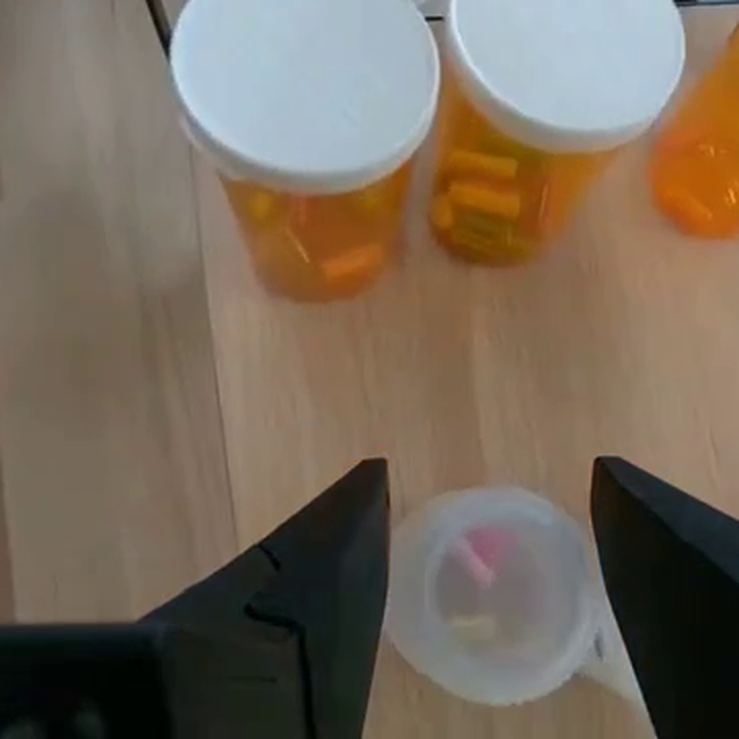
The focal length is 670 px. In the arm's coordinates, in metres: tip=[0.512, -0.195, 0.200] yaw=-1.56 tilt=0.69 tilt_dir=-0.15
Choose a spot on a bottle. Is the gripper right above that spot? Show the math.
Bottle: at (304, 74)
Spot straight below the gripper: (402, 552)
Error right in the image: about -0.035 m
Error up in the image: about 0.064 m
Image right, in the arm's axes = (cos(yaw), sin(yaw)) = (cos(-1.56), sin(-1.56)) = (0.011, -1.000)
Image up, in the arm's axes = (-sin(yaw), cos(yaw)) = (1.000, 0.011)
Move = error right * image right + error up * image up = -0.035 * (0.011, -1.000) + 0.064 * (1.000, 0.011) = (0.064, 0.036) m
Target = tip + move = (0.512, -0.195) + (0.064, 0.036) = (0.576, -0.159) m
Length of the move = sqrt(0.064^2 + 0.036^2) = 0.073 m
Lined up (within 0.02 m)? 0.073 >= 0.02, so no
